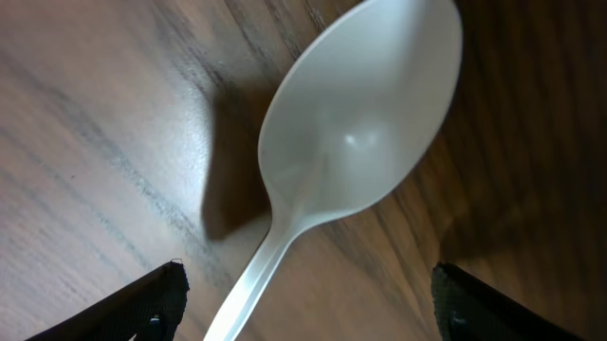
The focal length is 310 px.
| jaw tip to the spoon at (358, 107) distance (inches) | 2 |
